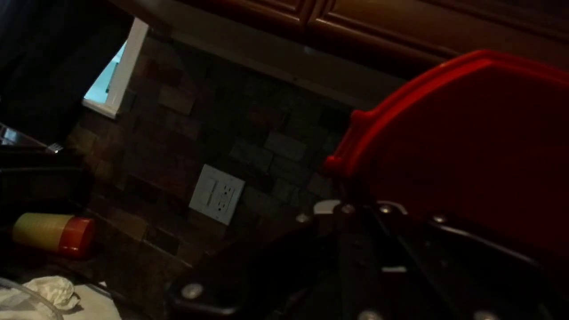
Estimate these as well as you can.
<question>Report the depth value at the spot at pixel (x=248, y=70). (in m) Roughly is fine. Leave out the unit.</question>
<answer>0.77</answer>
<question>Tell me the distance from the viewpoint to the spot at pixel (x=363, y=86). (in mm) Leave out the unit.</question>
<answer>576</answer>
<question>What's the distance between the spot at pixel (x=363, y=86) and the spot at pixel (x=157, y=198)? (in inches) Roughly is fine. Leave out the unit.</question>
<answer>22</answer>
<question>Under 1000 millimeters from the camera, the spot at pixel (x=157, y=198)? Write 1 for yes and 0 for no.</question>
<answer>1</answer>
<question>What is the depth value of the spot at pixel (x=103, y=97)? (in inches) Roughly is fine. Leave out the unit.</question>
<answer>35</answer>
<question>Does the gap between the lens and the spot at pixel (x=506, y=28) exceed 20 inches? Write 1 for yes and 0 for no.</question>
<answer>0</answer>
